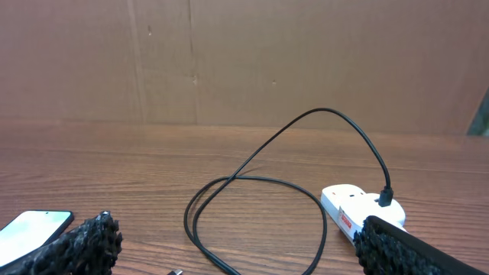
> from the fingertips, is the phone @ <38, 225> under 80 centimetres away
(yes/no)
yes
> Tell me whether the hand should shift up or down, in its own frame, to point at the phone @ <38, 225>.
down
